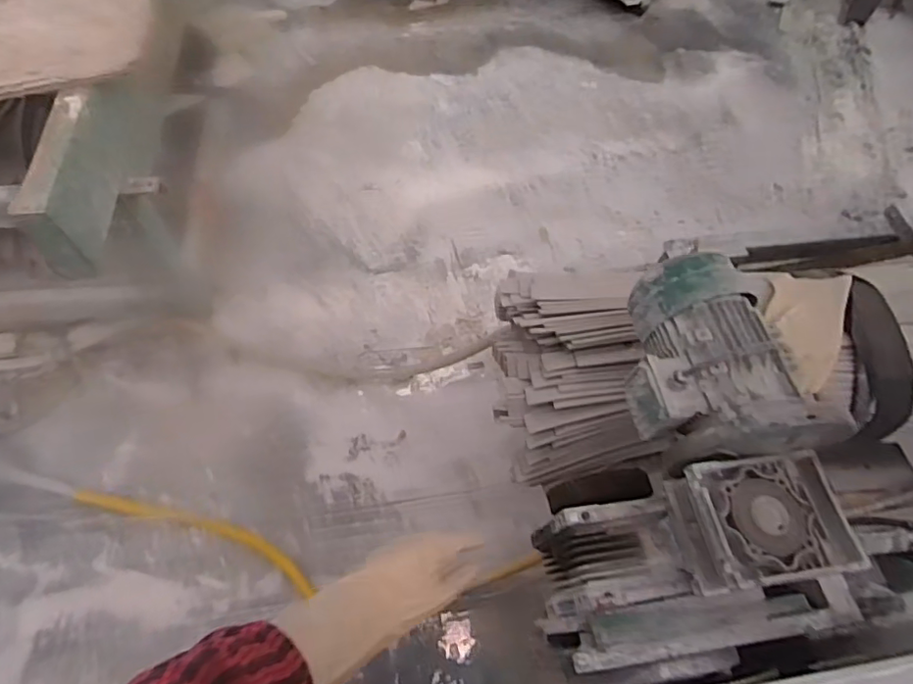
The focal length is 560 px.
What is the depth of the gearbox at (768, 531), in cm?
59.6
